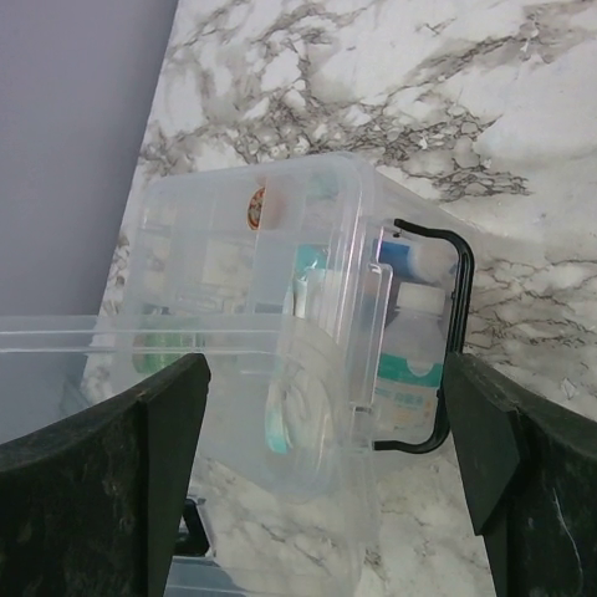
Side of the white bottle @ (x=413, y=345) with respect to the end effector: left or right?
From what I can see, right.
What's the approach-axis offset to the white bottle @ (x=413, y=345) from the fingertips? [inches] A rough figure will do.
3 in.
